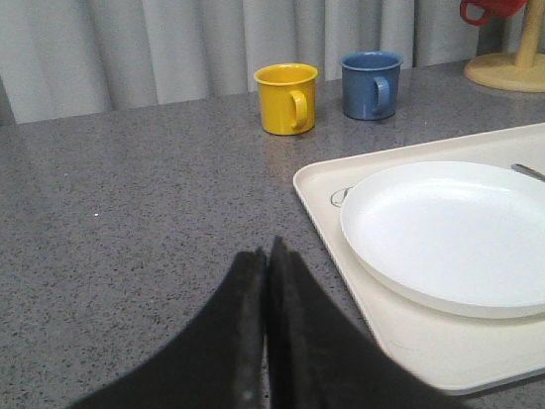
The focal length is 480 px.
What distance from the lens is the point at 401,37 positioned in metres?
0.750

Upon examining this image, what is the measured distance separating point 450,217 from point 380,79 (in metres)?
0.226

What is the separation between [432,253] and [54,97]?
1.817ft

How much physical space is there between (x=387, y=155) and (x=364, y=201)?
0.314 feet

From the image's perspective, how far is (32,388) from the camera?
30.4 centimetres

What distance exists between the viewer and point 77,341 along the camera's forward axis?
0.334 metres

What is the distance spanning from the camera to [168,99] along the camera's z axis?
0.718m

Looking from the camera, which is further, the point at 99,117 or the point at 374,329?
the point at 99,117

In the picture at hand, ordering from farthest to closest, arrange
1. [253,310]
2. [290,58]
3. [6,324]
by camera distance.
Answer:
[290,58] → [6,324] → [253,310]

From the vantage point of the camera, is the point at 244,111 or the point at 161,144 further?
the point at 244,111

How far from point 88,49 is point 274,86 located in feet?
0.924

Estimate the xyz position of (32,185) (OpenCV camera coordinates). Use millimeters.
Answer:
(-260, -21, 528)

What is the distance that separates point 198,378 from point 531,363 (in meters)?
0.285

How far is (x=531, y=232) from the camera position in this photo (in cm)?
39.2

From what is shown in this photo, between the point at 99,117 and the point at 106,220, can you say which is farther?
the point at 99,117

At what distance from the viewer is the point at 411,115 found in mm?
619

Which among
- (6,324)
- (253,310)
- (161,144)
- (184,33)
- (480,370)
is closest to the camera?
(253,310)

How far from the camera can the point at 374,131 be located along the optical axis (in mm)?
586

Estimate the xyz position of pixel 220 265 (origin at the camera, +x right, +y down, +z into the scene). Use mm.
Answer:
(-41, 49, 390)

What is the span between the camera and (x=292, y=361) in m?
0.080

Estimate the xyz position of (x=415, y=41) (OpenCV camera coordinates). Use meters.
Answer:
(0.231, -0.264, 0.776)

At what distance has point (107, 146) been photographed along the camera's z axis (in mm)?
604

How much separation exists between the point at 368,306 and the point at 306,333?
0.884 feet
